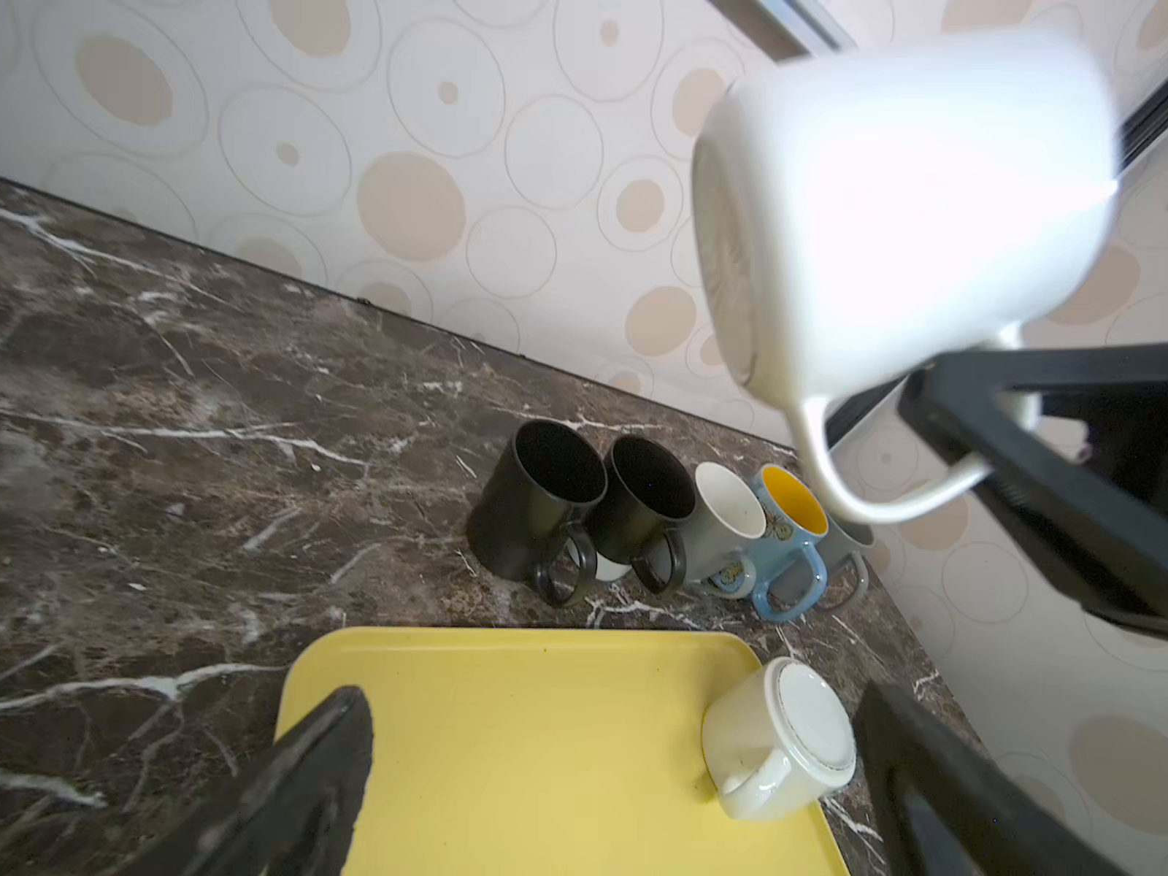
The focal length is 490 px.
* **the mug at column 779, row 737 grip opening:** 10.9 centimetres
